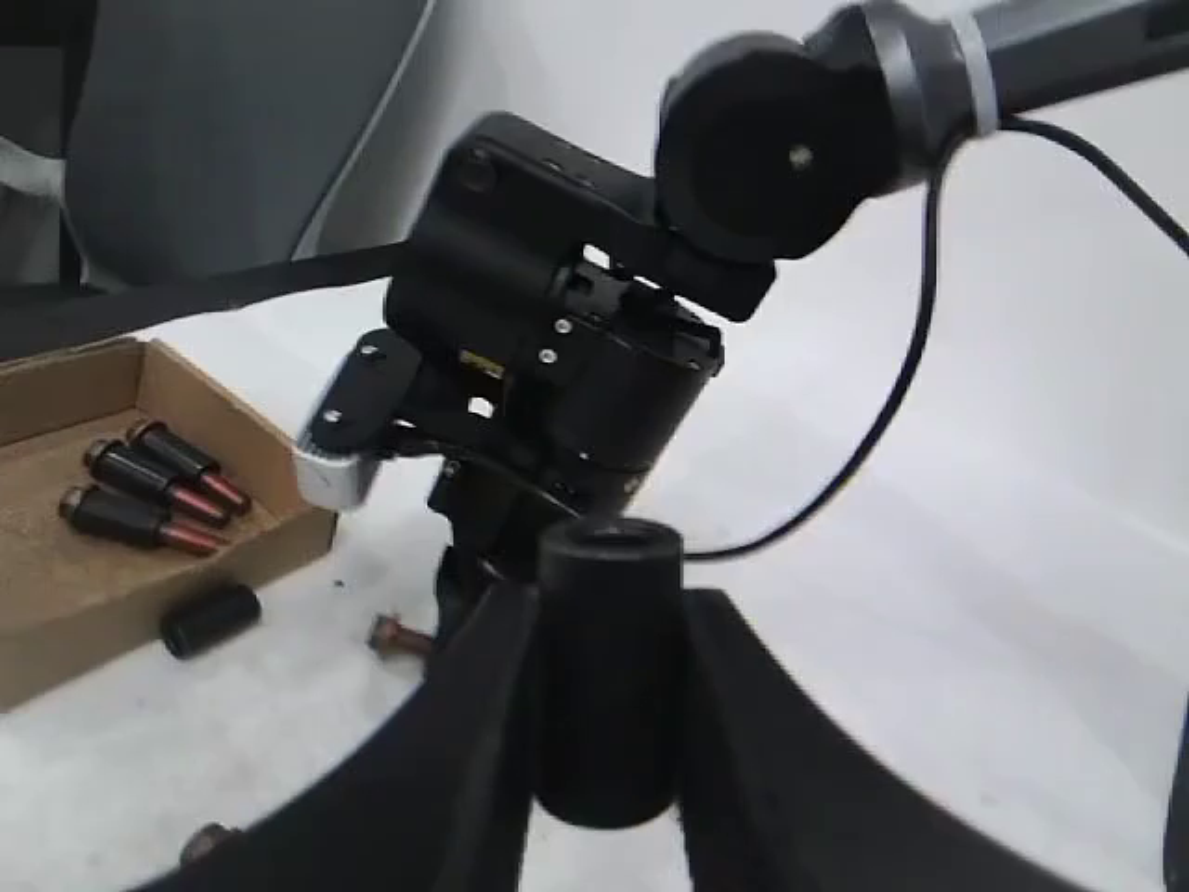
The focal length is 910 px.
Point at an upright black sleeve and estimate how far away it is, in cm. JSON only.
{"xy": [604, 714], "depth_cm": 10.6}
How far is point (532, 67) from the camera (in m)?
0.882
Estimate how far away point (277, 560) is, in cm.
40.2
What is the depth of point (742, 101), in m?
0.258
